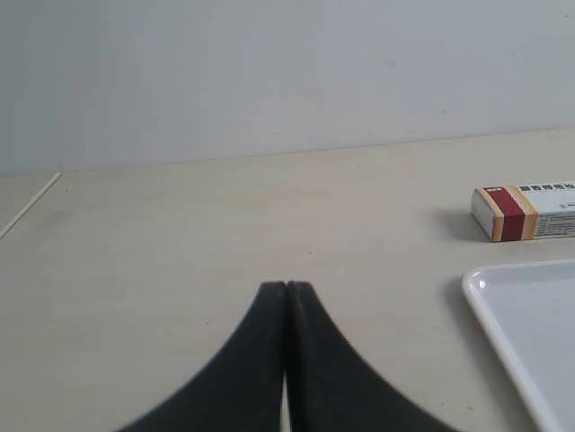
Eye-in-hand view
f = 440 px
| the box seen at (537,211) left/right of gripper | right |
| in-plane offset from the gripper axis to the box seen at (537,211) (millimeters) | right: 239, then down: 91 |
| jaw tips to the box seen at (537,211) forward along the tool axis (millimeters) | 294 |
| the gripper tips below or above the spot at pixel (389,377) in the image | above |
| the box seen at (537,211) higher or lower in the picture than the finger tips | higher |
